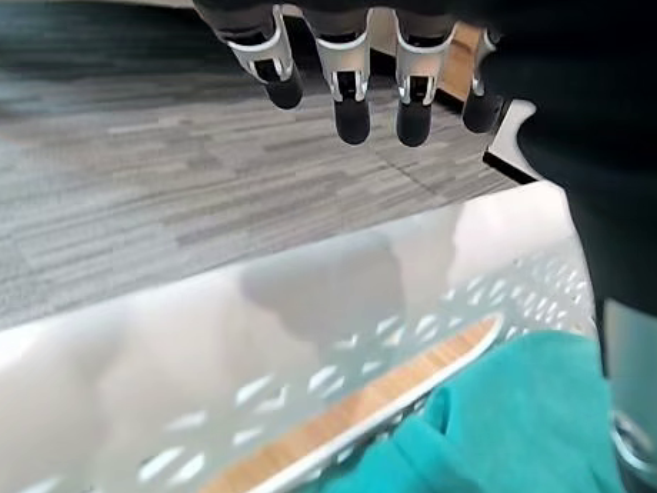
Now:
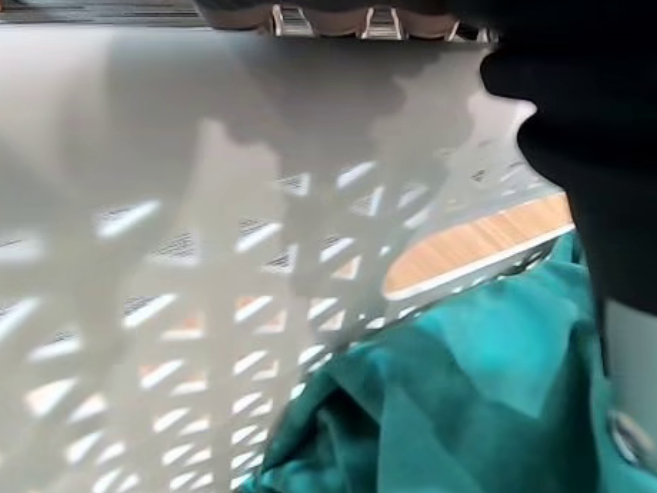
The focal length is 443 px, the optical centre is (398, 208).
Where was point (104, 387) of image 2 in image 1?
out of view
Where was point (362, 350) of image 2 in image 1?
out of view
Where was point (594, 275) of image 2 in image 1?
on the gripper
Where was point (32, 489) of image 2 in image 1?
out of view
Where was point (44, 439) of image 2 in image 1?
out of view
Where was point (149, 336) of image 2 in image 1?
out of view
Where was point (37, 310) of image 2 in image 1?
out of view
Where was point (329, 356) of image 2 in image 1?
out of view
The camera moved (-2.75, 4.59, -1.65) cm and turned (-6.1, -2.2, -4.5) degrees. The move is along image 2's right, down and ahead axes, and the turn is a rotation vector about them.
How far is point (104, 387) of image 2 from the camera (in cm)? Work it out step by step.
In image 1: out of view, so can't triangulate
Depth ≈ 8.0 cm
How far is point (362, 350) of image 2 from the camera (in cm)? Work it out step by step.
In image 1: out of view, so can't triangulate
Depth ≈ 13.7 cm
